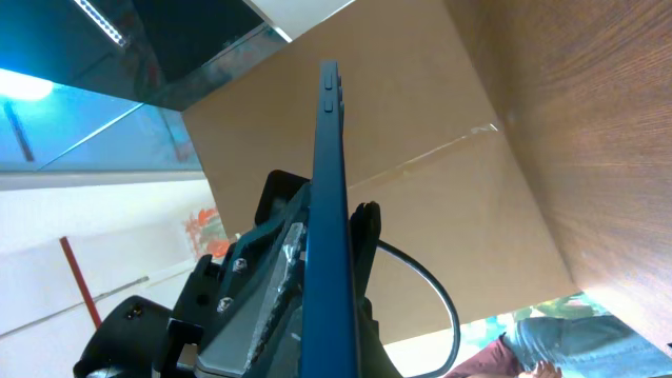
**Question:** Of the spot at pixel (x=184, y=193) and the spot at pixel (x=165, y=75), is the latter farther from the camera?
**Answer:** no

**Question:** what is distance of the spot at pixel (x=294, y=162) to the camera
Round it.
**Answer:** 88 cm

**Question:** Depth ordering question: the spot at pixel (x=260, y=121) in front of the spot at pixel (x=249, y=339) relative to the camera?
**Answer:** no

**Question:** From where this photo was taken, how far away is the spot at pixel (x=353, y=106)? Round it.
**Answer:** 82 cm

